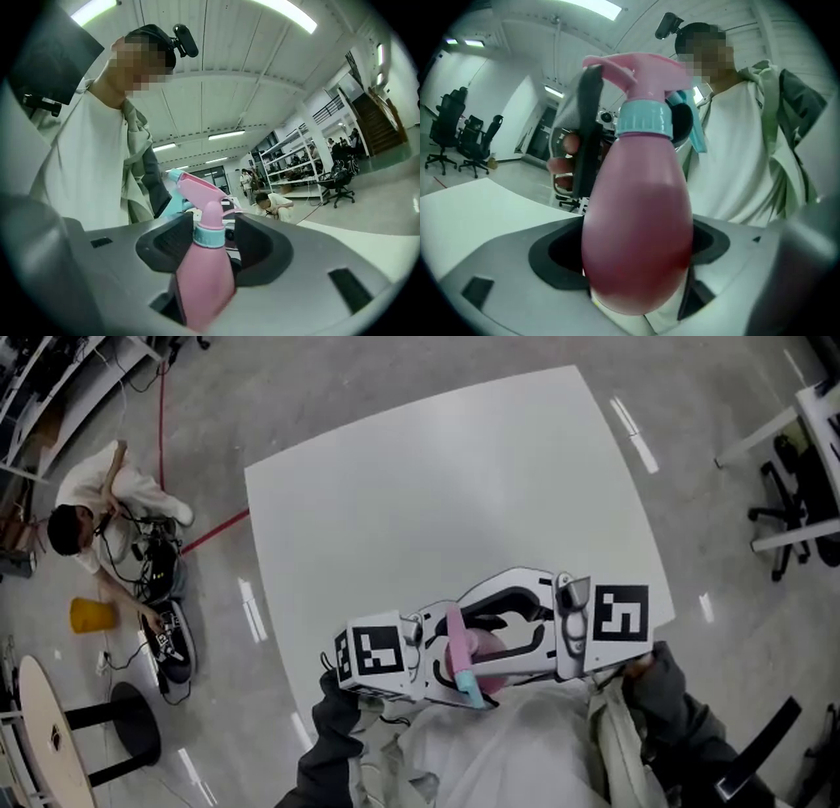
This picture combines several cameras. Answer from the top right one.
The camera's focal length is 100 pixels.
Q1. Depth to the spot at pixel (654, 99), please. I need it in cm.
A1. Roughly 5.8 centimeters.

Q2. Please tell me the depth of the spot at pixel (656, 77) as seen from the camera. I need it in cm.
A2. Roughly 5.8 centimeters.

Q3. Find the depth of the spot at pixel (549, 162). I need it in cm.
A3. Roughly 8.0 centimeters.

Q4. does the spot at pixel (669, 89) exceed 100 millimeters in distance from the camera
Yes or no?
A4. No.

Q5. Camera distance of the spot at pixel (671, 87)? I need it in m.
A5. Roughly 0.061 meters.

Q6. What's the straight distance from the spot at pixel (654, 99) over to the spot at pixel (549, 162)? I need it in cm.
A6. Roughly 10.6 centimeters.

